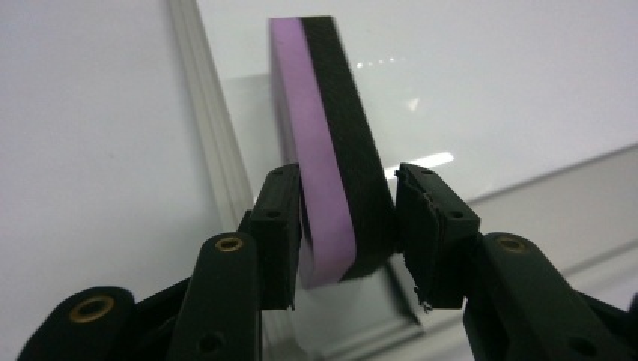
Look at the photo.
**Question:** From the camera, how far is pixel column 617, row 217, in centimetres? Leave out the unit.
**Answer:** 16.8

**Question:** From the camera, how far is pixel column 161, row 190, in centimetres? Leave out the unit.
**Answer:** 16.3

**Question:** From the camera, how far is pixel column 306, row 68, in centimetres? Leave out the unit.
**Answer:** 13.1

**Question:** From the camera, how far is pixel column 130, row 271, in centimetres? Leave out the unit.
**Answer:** 14.6

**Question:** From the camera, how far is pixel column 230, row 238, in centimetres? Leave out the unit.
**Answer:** 7.3

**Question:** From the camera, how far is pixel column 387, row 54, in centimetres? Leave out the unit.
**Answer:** 20.6

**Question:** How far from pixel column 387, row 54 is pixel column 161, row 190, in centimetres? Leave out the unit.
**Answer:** 15.4

